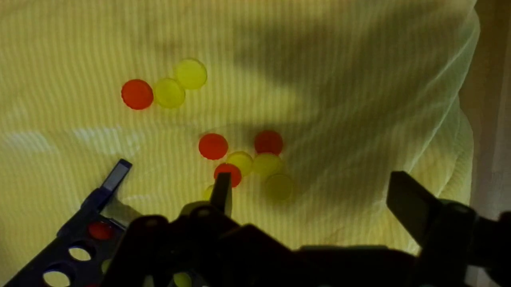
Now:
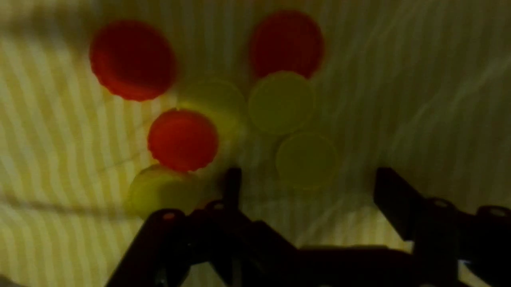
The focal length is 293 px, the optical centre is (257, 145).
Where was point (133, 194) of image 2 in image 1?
[207, 193]
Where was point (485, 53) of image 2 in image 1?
[354, 148]
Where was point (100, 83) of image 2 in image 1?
[201, 152]
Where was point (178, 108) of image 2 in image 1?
[227, 161]
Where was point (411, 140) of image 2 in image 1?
[327, 182]
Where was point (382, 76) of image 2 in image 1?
[311, 154]
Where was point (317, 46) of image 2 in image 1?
[280, 142]
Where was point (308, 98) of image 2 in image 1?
[278, 161]
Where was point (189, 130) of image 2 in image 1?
[231, 170]
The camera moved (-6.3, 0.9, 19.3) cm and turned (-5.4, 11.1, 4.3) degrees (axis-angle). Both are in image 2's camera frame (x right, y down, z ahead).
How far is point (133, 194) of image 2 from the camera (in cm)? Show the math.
In image 1: (207, 193)
Lens distortion: small
Corrected for the turn = (207, 193) rotated by (5.4, -11.1, -4.3) degrees = (150, 173)
Disparity in y = 173 − 194 = -21 px
Pixels from centre = 173 − 145 = 28 px
Depth = (focal length × move down − pixels from centre × move ahead) ÷ disparity = (293 × 0.9 − 28 × 19.3) ÷ (-21) = (263.7 − 540.4) ÷ (-21) = -276.7 ÷ (-21) = 13.2 cm
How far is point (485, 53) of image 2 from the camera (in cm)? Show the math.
In image 1: (354, 148)
Lens distortion: small
Corrected for the turn = (354, 148) rotated by (5.4, -11.1, -4.3) degrees = (293, 116)
Disparity in x = 293 − 485 = -192 px
Pixels from centre = 293 − 257 = 36 px
Depth = (focal length × move right − pixels from centre × move ahead) ÷ disparity = (293 × (-6.3) − 36 × 19.3) ÷ (-192) = (-1845.9 − 694.8) ÷ (-192) = -2540.7 ÷ (-192) = 13.2 cm
